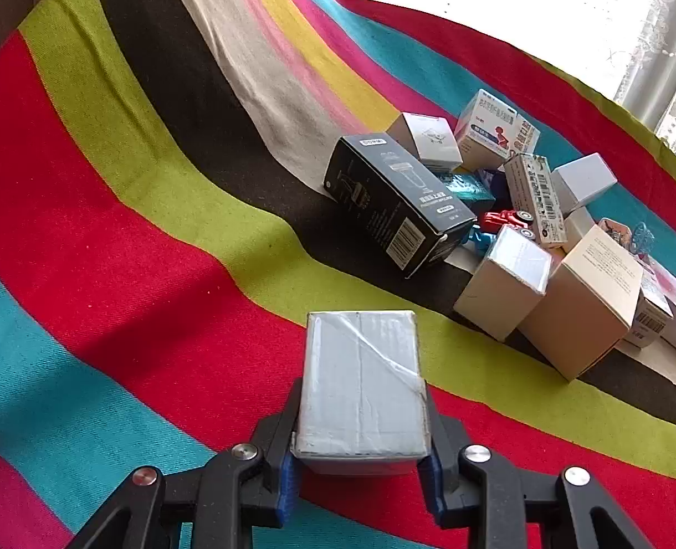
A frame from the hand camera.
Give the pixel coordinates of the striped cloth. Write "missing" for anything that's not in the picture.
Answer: (115, 193)
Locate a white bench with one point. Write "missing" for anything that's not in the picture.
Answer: missing
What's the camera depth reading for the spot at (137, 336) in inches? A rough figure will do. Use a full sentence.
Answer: Looking through the camera, the spot at (137, 336) is about 4in away.
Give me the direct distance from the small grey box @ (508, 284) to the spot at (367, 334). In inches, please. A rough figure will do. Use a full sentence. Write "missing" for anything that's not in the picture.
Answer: The direct distance between the small grey box @ (508, 284) and the spot at (367, 334) works out to 3in.
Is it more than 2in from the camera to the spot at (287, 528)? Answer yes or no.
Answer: yes
